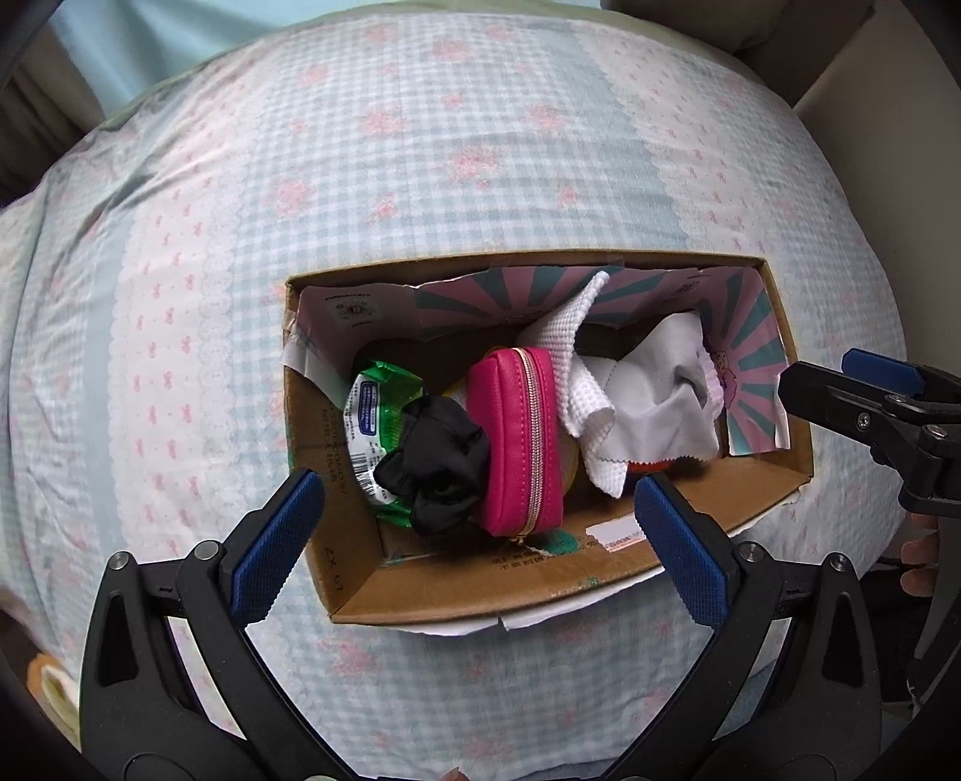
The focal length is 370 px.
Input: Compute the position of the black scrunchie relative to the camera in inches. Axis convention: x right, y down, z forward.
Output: [-0.7, 1.7, 6.3]
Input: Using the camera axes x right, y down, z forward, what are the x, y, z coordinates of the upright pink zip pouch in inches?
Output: [0.7, 1.3, 6.8]
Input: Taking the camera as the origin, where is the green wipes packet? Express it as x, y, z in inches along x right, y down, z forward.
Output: [-2.3, 1.1, 8.0]
